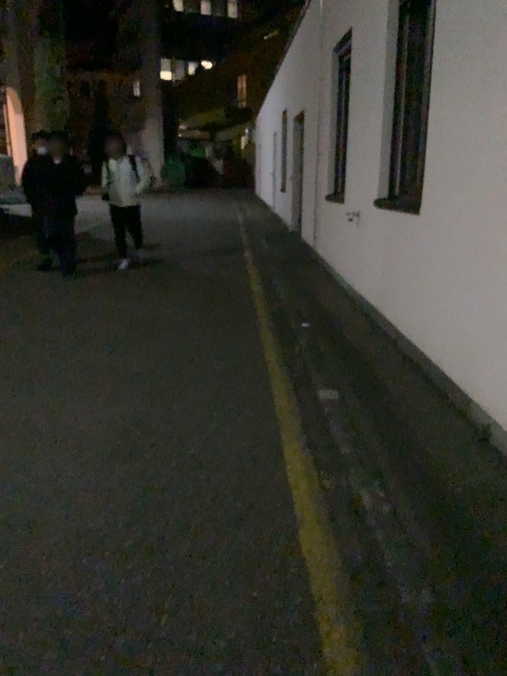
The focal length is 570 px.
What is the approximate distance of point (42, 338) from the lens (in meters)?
4.51

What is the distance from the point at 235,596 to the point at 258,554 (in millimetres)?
233

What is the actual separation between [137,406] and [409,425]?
1.54 m

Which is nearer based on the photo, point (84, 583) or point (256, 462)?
point (84, 583)

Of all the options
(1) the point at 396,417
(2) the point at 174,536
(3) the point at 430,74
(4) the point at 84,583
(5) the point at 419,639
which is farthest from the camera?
(3) the point at 430,74

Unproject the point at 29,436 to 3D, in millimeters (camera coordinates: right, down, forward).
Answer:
(-1154, 543, 2926)

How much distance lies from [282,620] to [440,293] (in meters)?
2.21

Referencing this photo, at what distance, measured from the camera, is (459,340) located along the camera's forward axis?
10.4 feet

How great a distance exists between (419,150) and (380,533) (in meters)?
2.59

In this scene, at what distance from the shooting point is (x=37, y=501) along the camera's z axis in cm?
236

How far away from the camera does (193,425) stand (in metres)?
3.12

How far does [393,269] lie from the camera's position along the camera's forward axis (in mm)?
4332

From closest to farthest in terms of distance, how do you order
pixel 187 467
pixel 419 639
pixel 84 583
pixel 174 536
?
1. pixel 419 639
2. pixel 84 583
3. pixel 174 536
4. pixel 187 467

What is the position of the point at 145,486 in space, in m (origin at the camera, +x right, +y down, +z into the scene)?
(-0.47, 0.68, 2.50)

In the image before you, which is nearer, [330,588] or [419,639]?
[419,639]

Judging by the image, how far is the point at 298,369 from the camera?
13.0 feet

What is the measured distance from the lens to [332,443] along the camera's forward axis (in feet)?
9.60

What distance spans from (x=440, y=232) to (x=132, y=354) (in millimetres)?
2300

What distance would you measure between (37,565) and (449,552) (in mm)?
1475

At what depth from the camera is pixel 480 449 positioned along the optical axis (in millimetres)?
2779

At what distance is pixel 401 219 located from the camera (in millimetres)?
4145

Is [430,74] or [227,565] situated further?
[430,74]

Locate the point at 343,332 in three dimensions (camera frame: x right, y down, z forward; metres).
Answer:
(0.76, 0.02, 4.72)
